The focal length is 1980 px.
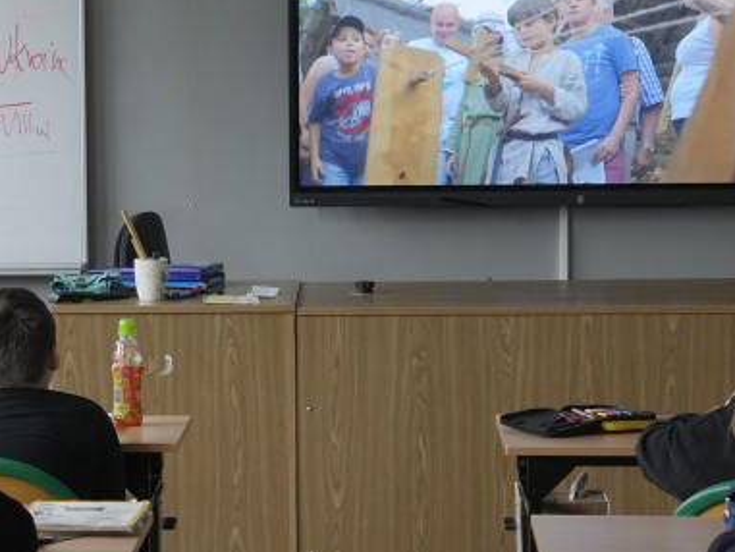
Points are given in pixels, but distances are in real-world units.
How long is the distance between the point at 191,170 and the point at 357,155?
1.97 ft

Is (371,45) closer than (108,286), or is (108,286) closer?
(108,286)

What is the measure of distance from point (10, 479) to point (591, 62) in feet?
12.8

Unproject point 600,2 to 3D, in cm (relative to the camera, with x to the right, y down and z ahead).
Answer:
(80, -94, 696)

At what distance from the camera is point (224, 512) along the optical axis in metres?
5.39

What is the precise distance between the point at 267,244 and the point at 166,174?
0.44 m

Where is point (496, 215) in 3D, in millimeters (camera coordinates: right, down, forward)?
(456, -215, 7132)

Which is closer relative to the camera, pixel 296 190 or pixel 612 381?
pixel 612 381

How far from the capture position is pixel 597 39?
6.97 metres

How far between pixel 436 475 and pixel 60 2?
252cm

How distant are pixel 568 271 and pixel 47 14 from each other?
2.06 metres

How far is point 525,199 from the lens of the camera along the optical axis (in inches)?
277

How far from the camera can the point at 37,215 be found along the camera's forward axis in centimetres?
700

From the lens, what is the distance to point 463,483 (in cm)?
537

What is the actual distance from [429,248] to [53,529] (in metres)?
4.01

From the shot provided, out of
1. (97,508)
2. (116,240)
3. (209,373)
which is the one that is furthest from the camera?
(116,240)

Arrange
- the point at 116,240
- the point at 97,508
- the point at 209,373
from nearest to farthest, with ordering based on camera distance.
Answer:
the point at 97,508
the point at 209,373
the point at 116,240

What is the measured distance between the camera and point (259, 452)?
17.6ft

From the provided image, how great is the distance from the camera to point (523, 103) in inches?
275

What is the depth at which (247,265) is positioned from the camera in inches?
280

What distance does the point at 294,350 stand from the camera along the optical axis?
5341mm

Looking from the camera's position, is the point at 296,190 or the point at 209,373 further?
the point at 296,190

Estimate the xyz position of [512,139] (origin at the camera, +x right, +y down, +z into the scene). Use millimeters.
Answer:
(498, -471, 6985)
